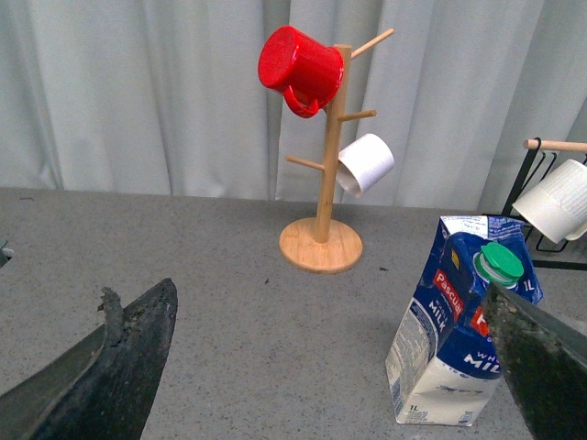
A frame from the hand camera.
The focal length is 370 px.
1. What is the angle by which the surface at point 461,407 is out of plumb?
8 degrees
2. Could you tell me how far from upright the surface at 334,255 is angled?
88 degrees
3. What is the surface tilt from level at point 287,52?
64 degrees
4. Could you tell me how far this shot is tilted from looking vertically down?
57 degrees
